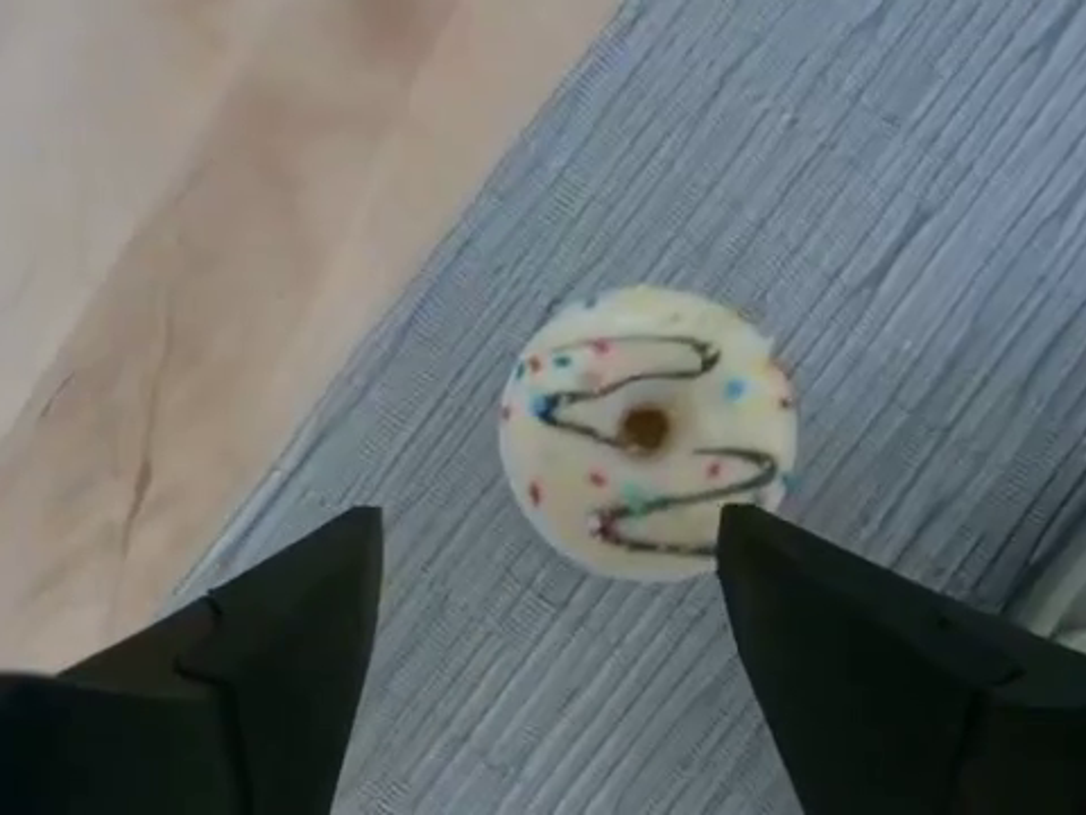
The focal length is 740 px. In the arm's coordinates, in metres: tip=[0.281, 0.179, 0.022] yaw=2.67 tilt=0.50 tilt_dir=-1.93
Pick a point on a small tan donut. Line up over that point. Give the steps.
Small tan donut: pixel (650, 426)
Going straight down, the gripper lands at: (554, 541)
Gap right in the image ≈ 0.016 m
Gap up in the image ≈ 0.019 m
Image right, in the arm's axes = (cos(yaw), sin(yaw)) = (cos(2.67), sin(2.67)) = (-0.891, 0.454)
Image up, in the arm's axes = (-sin(yaw), cos(yaw)) = (-0.454, -0.891)
Move = gap right × image right + gap up × image up = 0.016 × (-0.891, 0.454) + 0.019 × (-0.454, -0.891) = (-0.023, -0.010) m
Goal = tip + move = (0.281, 0.179) + (-0.023, -0.010) = (0.258, 0.169) m
Distance to move = √((-0.023)² + (-0.010)²) = 0.025 m
Lined up already (within 0.02 m)? 0.025 ≥ 0.02, so no
